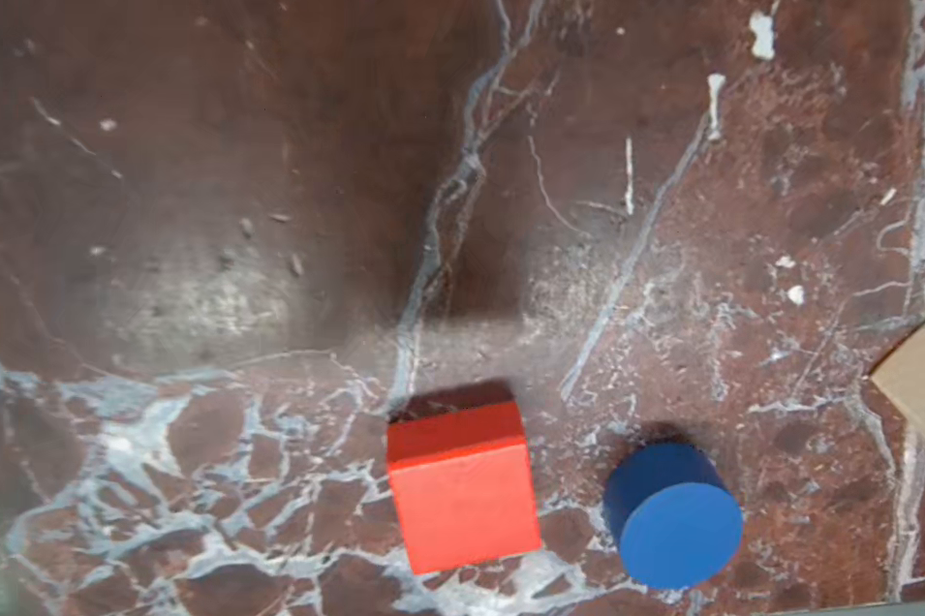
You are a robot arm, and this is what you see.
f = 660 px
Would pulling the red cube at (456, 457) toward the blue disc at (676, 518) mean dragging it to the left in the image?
no
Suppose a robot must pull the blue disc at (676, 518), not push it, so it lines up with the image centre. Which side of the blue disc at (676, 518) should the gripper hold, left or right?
left
